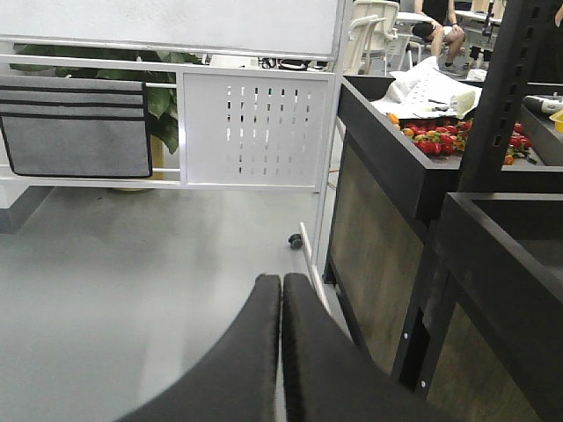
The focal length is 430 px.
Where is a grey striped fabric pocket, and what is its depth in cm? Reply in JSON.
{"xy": [67, 127], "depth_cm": 122.4}
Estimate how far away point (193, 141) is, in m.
1.287
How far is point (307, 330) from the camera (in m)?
0.086
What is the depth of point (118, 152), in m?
1.269
